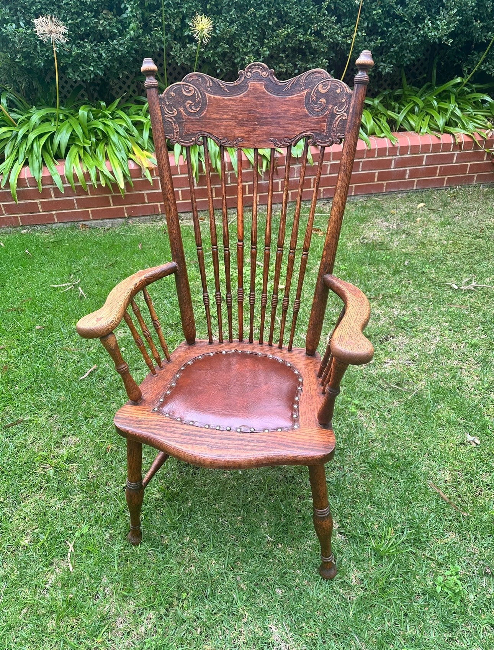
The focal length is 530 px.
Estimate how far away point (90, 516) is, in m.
1.409
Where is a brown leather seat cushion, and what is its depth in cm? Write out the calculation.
Position in the image: (234, 392)
Opposite edges: (163, 394), (300, 392)
Span in pixels = sqrt((300 - 163)**2 + (394 - 392)**2) = 137 px
Actual span ~ 31.5 cm
Distance = focal length * actual span / span in pixels = 530 * 31.5 / 137 = 121.9 cm
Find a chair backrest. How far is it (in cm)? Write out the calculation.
Position in the image: (268, 131)
Opposite edges: (253, 339), (260, 64)
Span in pixels = sqrt((260 - 253)**2 + (339 - 64)**2) = 275 px
Actual span ~ 64.3 cm
Distance = focal length * actual span / span in pixels = 530 * 64.3 / 275 = 123.9 cm
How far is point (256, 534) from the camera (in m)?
1.362
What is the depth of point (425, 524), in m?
1.365
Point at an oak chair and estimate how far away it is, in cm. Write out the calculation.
Position in the image: (244, 370)
Opposite edges: (139, 542), (264, 66)
Span in pixels = sqrt((264 - 139)**2 + (542 - 66)**2) = 492 px
Actual span ~ 113.2 cm
Distance = focal length * actual span / span in pixels = 530 * 113.2 / 492 = 121.9 cm
